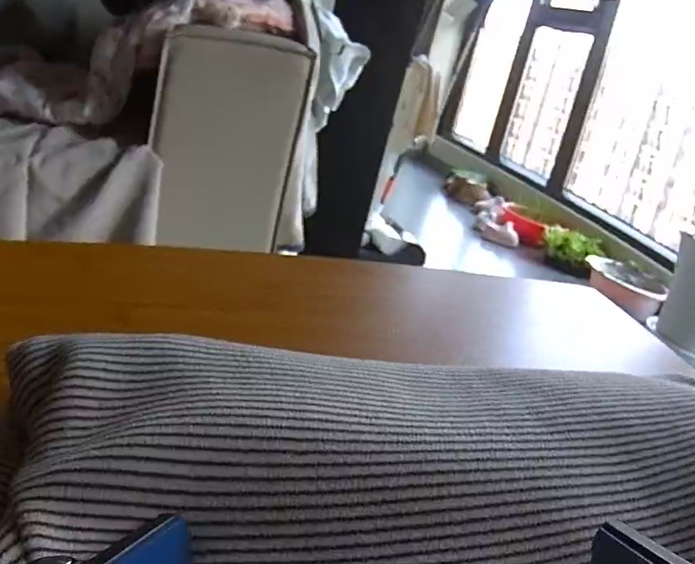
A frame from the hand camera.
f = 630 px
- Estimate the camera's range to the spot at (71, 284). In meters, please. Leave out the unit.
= 0.315
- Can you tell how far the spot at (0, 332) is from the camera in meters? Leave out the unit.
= 0.260
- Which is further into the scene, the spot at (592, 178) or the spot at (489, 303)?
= spot at (592, 178)
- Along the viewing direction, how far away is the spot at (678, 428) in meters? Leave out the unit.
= 0.186
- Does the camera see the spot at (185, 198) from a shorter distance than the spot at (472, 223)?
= Yes
